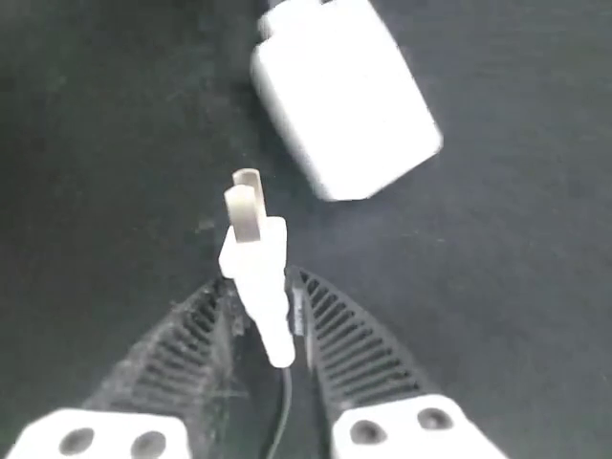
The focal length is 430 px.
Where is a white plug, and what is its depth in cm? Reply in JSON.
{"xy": [253, 252], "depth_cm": 10.9}
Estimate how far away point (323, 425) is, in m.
0.08
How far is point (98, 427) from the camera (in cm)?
7.2
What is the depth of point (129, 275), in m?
0.13
